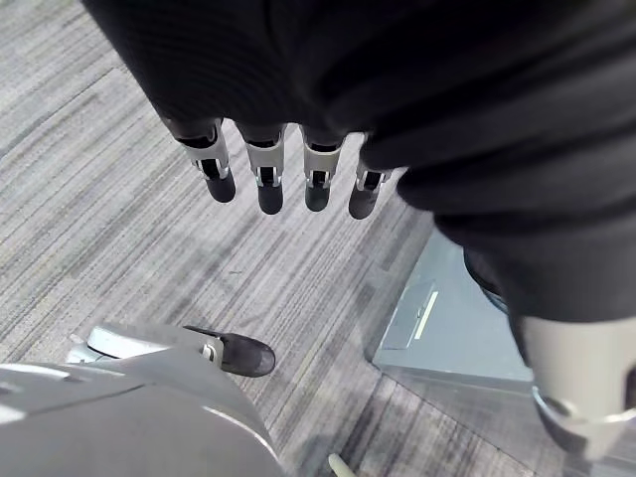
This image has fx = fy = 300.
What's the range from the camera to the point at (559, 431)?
It's about 10.0 cm away.
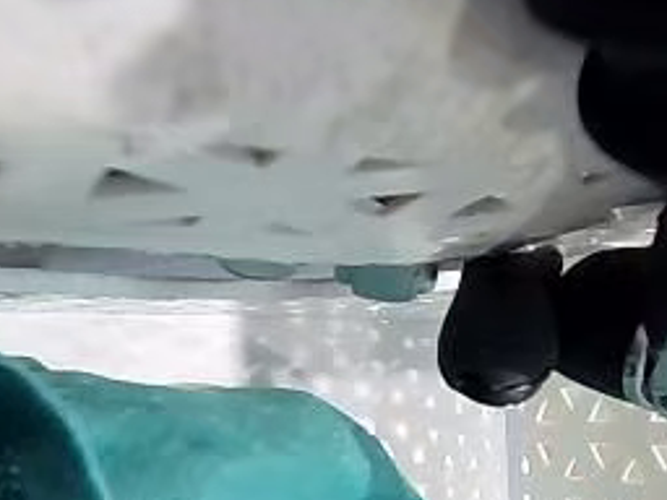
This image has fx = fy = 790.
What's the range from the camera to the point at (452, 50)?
It's about 6.9 cm away.
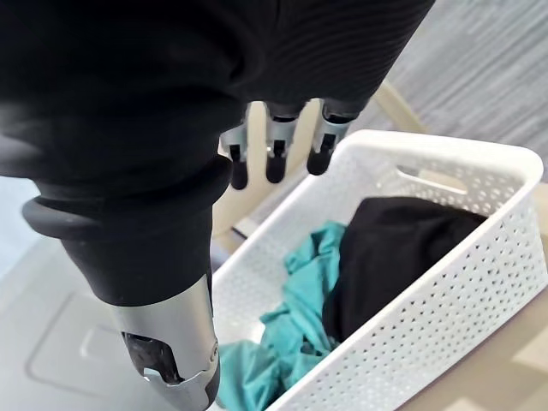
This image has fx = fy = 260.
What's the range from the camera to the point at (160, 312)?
It's about 6.6 cm away.
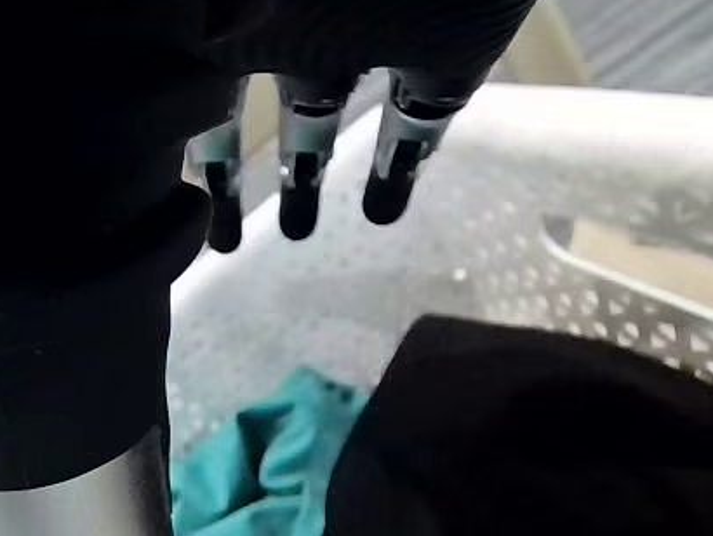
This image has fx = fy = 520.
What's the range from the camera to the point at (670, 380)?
It's about 20.8 cm away.
